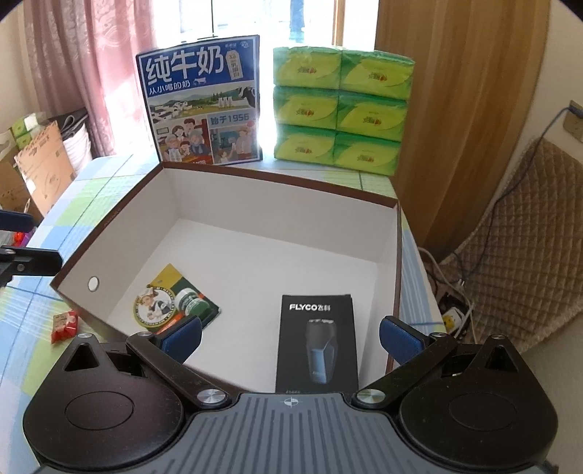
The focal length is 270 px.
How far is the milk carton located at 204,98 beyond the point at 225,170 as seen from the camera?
Something like 0.088 meters.
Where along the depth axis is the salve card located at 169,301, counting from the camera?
It's about 0.338 meters away.
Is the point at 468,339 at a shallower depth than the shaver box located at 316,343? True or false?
False.
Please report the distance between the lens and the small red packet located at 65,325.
I'd estimate 0.279 meters.
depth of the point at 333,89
The depth is 0.438 meters.
